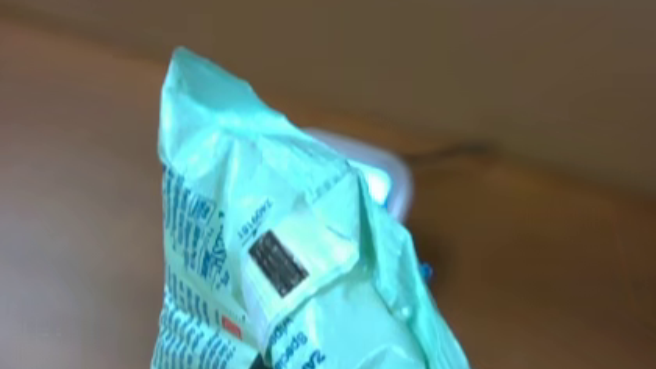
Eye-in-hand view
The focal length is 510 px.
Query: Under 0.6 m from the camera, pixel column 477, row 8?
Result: Yes.
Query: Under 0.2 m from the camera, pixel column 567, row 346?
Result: No.
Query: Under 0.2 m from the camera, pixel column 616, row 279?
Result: No.
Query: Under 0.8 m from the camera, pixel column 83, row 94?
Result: Yes.
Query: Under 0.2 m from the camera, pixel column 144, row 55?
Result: No.
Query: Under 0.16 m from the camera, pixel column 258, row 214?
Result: Yes.
